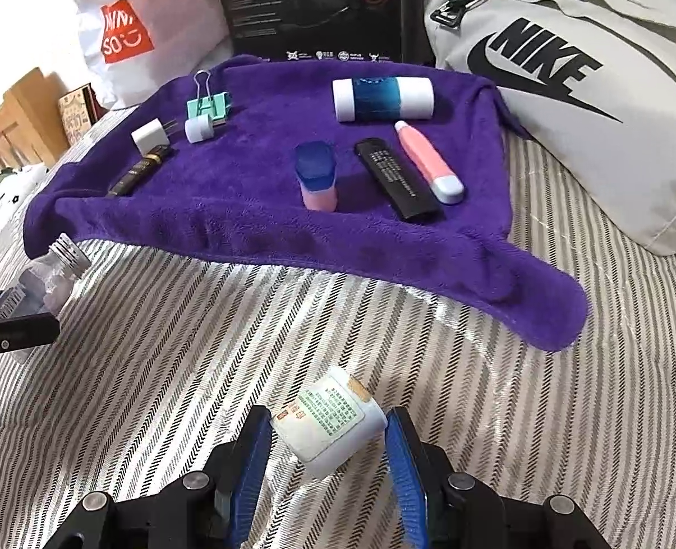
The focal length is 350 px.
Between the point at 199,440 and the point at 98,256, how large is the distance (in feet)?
0.557

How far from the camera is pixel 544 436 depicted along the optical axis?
119mm

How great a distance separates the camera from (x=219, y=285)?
0.596 ft

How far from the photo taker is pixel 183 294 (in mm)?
181

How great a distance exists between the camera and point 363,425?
0.102 m

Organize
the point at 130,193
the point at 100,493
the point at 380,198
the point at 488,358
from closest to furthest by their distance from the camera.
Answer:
the point at 100,493 < the point at 488,358 < the point at 380,198 < the point at 130,193

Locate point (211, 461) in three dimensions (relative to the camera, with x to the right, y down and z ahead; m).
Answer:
(-0.034, 0.049, 0.077)

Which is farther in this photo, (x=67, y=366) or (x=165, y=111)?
(x=165, y=111)

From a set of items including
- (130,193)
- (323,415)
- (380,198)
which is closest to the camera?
(323,415)

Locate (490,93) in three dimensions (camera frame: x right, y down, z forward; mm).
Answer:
(116, -145, 224)

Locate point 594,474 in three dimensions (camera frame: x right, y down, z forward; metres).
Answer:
(0.118, 0.083, 0.104)

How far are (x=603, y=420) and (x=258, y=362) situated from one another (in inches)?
6.71

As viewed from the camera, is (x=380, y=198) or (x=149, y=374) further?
(x=380, y=198)

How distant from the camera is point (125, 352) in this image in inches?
6.41

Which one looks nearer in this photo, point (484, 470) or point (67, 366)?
point (484, 470)

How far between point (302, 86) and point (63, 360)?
297 millimetres

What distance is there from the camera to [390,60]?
32.4 cm

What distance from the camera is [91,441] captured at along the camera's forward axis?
13.1 centimetres

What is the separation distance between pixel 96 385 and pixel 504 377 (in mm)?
213

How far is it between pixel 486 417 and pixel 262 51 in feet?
1.424

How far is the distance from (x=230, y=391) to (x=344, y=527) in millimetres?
79

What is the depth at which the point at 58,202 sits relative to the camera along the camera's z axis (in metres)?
0.208

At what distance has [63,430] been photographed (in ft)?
0.443
